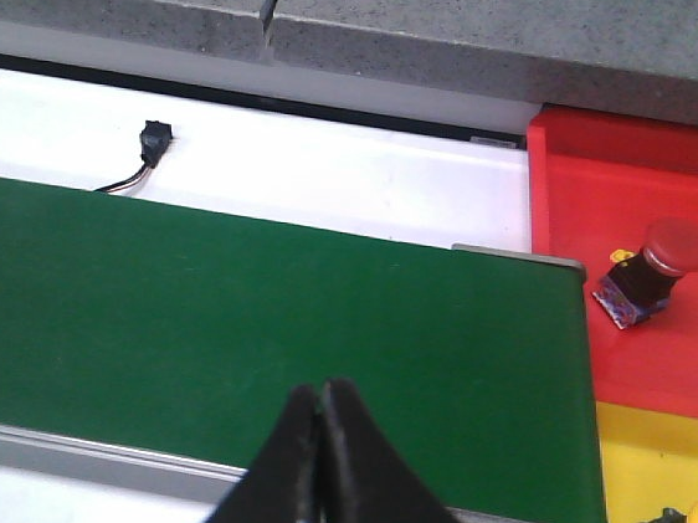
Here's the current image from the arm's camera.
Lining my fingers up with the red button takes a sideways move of 20.8 cm right.
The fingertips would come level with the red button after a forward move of 24.8 cm.
